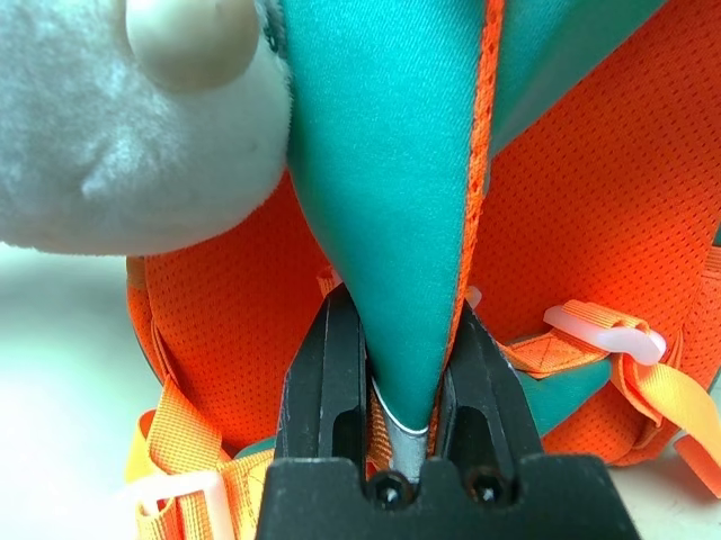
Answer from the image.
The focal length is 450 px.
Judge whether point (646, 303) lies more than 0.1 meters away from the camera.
Yes
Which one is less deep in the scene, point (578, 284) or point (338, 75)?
Point (338, 75)
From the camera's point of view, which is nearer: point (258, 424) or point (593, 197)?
Point (593, 197)
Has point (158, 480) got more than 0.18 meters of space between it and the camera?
No
